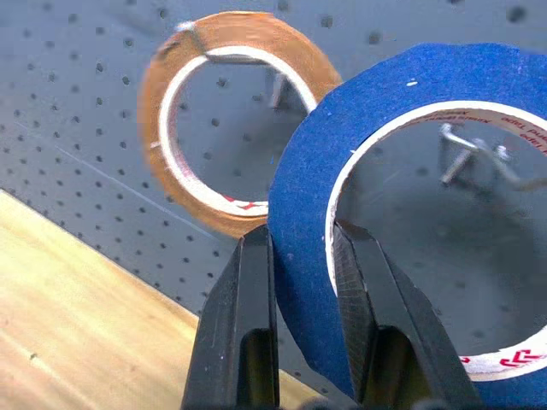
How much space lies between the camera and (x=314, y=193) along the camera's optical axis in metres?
0.09

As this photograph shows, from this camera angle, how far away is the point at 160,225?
0.26 meters

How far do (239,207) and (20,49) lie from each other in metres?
0.21

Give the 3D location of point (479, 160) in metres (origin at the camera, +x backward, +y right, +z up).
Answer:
(-0.154, 0.097, 0.021)

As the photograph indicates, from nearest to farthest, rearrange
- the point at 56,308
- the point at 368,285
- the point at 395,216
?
the point at 368,285 < the point at 395,216 < the point at 56,308

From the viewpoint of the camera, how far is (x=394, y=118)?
94mm

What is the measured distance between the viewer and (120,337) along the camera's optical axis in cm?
27.0

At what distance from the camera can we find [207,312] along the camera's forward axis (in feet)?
0.22

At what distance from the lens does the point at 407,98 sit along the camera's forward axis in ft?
0.31

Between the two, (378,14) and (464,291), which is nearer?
(378,14)

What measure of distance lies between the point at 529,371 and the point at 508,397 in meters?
0.01

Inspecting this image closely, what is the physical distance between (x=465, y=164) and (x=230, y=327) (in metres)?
0.14

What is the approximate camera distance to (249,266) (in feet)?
0.24

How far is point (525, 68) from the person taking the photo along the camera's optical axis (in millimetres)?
89

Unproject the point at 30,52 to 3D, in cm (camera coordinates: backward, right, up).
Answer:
(-24.3, -17.4, 11.3)

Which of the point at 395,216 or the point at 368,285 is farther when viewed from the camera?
the point at 395,216

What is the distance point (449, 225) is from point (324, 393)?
17.2cm
